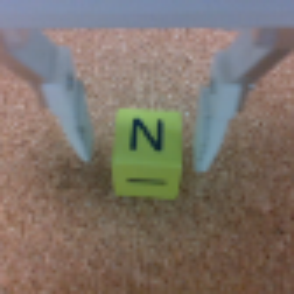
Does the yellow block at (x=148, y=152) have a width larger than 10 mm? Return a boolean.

true

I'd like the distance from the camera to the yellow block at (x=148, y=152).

It's roughly 179 mm from the lens.

